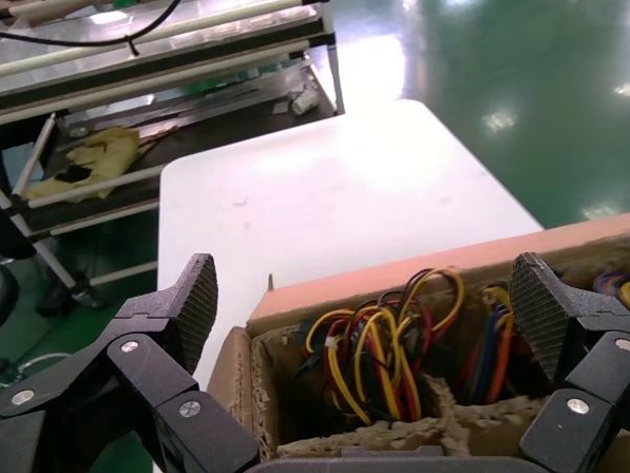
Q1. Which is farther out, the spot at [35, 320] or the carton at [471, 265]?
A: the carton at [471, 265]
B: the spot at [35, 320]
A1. B

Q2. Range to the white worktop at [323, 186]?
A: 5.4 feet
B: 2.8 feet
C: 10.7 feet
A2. B

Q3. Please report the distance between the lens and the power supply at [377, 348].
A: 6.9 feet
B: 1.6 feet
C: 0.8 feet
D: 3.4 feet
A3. C

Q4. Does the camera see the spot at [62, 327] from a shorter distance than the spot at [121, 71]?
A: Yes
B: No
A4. B

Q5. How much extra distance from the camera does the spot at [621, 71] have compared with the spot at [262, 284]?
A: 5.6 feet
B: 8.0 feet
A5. A

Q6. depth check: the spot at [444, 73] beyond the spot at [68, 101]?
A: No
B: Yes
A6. B

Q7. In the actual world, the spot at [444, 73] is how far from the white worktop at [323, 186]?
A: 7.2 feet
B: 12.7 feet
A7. A

